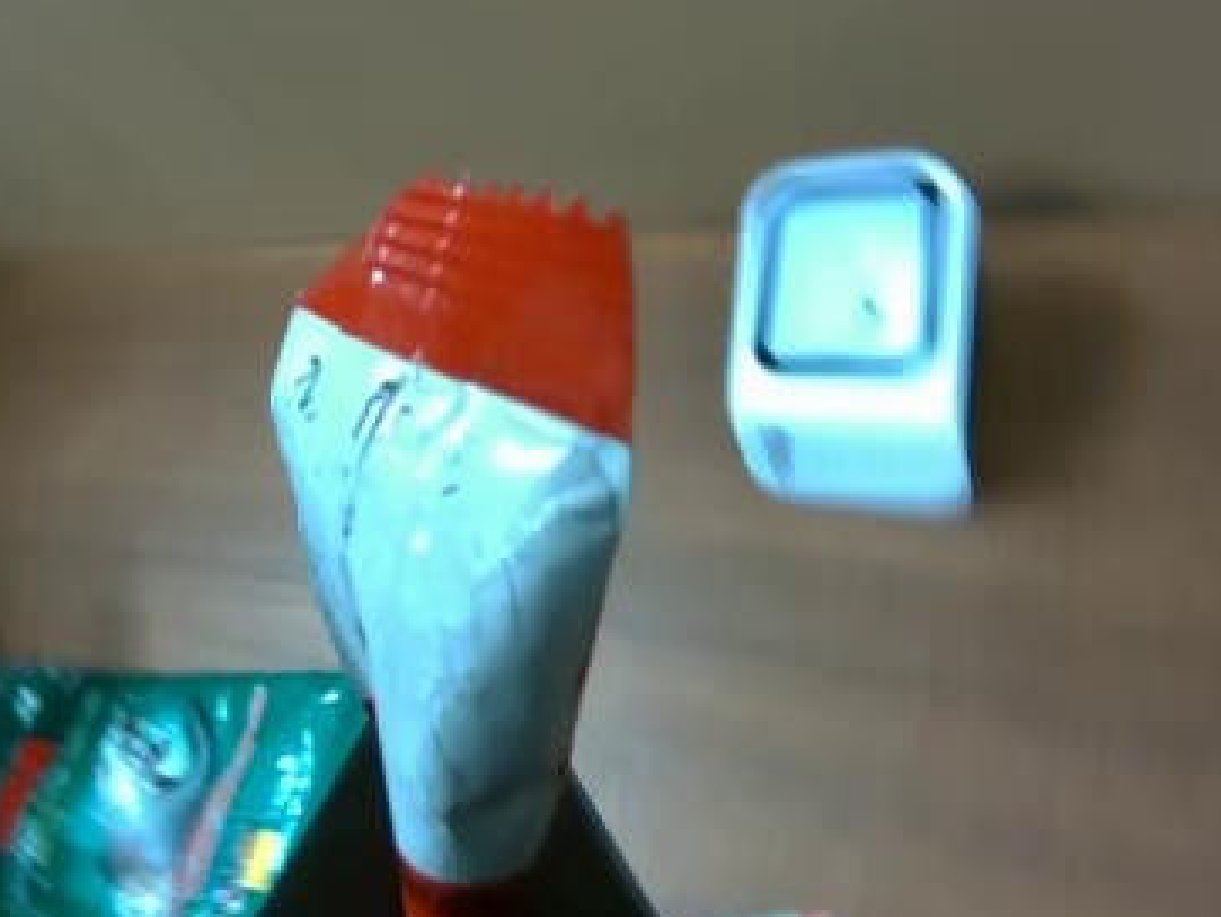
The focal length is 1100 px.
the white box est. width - 91 mm
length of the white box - 145 mm
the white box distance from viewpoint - 439 mm
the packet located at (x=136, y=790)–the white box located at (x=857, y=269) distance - 405 mm
